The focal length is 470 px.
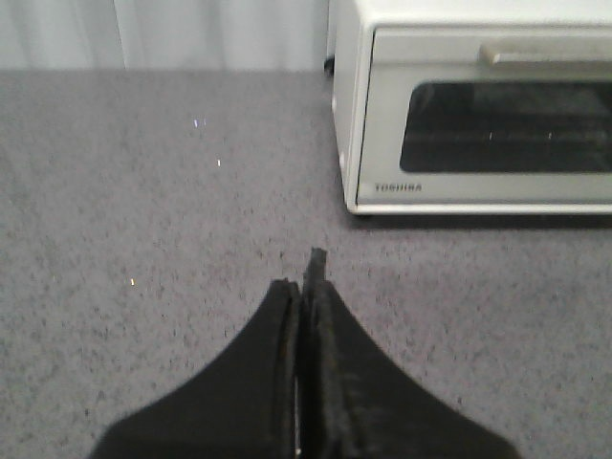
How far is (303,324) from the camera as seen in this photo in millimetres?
112

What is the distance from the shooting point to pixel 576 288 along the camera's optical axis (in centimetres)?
38.3

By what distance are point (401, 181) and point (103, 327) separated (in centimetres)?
26.3

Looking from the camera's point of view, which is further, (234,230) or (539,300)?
(234,230)

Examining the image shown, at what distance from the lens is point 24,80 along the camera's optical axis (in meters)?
0.690

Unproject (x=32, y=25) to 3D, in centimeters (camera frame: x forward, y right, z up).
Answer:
(67.8, -39.3, 26.3)

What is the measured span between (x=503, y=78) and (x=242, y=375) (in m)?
0.324

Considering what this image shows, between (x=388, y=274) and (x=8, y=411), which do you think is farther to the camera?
(x=388, y=274)

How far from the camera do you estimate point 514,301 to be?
373 millimetres

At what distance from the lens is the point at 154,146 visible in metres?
0.551

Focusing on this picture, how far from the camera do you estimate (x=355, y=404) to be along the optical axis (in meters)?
0.066

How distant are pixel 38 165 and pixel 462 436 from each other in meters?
0.561

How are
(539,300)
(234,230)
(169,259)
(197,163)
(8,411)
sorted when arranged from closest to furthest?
(8,411)
(539,300)
(169,259)
(234,230)
(197,163)

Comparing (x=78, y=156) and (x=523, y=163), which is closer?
(x=523, y=163)

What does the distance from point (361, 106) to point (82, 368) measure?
0.275 meters

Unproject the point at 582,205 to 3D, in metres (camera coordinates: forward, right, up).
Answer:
(0.408, 0.238, 0.003)

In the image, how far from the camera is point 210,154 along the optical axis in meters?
0.539

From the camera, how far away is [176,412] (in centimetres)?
6.2

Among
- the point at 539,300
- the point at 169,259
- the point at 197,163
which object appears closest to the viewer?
the point at 539,300

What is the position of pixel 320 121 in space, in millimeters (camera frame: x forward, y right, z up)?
(601, 18, 111)

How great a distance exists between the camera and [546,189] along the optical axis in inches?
16.03

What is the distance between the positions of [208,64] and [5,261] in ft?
1.408

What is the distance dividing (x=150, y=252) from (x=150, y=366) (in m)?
0.115
